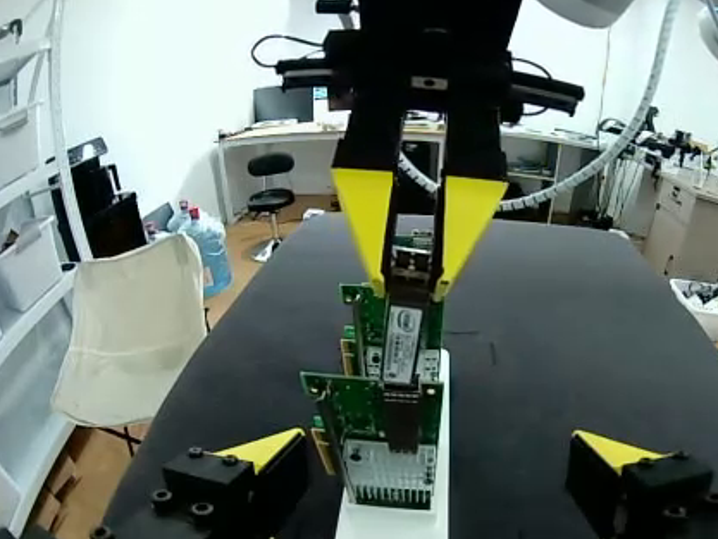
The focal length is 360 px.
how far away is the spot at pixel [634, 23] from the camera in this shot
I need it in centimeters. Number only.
182.4
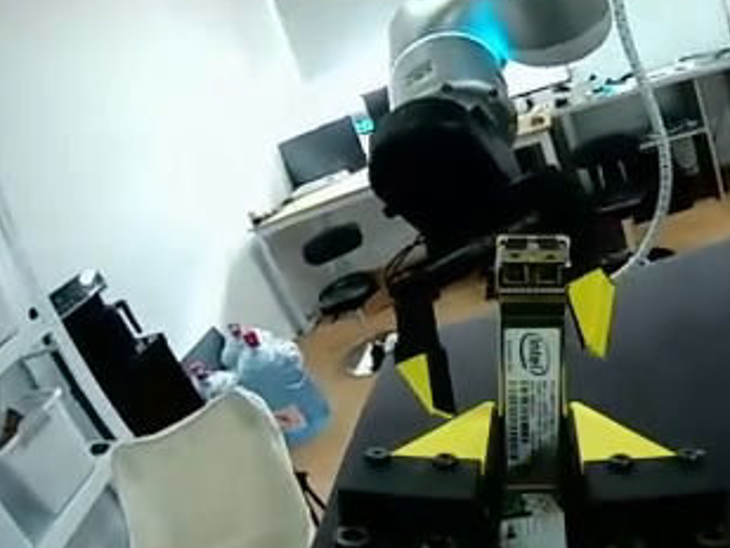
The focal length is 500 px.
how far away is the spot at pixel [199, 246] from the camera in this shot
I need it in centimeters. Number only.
258.0
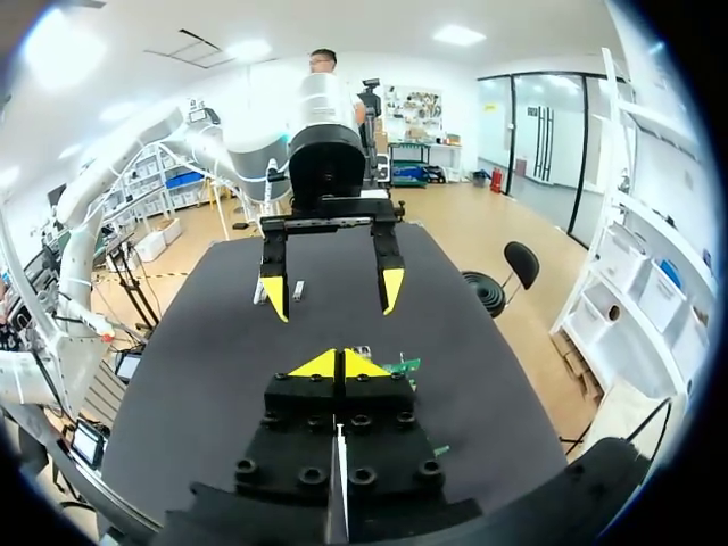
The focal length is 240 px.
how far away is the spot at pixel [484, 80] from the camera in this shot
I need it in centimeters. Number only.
293.4
